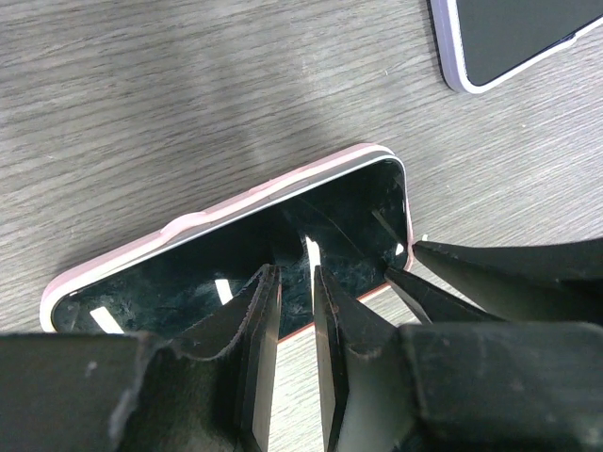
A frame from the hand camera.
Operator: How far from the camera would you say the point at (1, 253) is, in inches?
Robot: 4.9 in
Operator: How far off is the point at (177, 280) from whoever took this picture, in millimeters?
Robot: 140 mm
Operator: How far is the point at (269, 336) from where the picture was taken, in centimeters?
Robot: 11.8 cm
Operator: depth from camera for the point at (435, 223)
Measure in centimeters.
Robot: 20.0 cm
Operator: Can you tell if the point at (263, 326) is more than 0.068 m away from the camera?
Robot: yep
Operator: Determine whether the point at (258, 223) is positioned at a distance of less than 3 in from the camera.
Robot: nope
